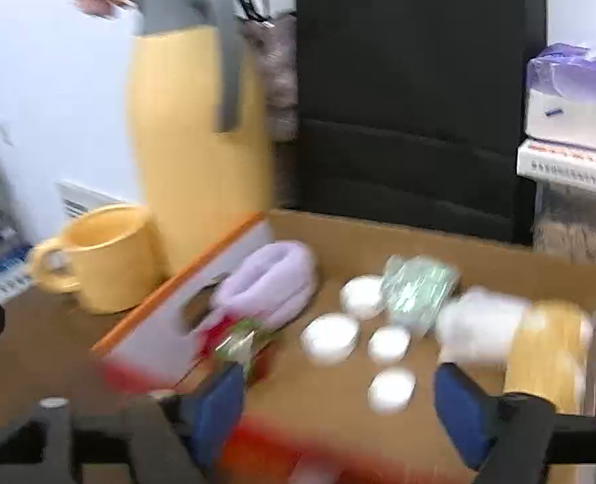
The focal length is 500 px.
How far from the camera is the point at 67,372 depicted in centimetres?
40.5

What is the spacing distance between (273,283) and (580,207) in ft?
0.900

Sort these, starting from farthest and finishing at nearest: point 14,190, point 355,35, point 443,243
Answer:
point 14,190, point 355,35, point 443,243

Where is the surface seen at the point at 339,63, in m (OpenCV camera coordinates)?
(0.040, -0.182, 0.484)

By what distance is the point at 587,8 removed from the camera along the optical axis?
38.9cm

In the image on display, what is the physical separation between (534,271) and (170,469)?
0.373 m

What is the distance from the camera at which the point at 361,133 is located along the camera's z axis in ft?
1.649

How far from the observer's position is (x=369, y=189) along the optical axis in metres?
0.526

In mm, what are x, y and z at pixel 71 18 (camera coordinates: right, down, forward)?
(-511, -491, 941)

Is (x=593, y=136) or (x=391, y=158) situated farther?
(x=391, y=158)

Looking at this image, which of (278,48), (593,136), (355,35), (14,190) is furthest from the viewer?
(14,190)

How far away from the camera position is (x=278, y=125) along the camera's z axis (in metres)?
0.561

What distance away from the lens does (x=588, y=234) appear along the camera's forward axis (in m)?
0.386

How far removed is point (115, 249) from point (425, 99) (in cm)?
32.2

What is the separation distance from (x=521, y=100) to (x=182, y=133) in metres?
0.295

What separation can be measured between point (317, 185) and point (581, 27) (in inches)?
13.37

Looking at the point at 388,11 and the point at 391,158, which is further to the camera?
the point at 391,158

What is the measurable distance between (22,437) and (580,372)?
31.7 cm

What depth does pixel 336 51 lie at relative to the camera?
0.480 m

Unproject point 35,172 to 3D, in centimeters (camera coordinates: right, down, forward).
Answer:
(-83.3, -22.0, 140.4)

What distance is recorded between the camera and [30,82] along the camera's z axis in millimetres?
1188

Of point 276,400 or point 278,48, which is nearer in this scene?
point 276,400

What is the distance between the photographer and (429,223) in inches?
19.43
